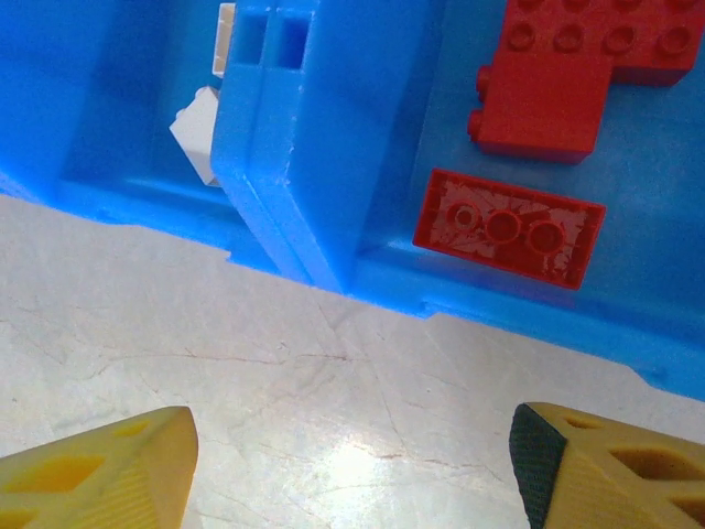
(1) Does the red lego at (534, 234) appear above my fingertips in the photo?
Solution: yes
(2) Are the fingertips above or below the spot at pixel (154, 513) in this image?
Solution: above
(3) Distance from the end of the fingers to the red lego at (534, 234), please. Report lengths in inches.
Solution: 4.3
